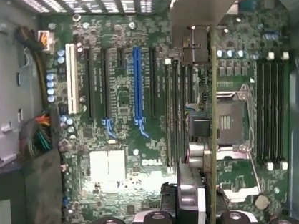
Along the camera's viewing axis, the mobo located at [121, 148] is 14.7 inches out.
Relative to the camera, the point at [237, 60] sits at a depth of 14.4 inches.
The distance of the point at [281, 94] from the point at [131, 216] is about 10.3 inches.
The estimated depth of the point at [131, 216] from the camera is 15.1 inches.
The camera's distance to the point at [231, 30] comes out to 14.3 inches.
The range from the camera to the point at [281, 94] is 14.5 inches.
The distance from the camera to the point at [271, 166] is 14.2 inches.
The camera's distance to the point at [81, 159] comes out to 14.8 inches.
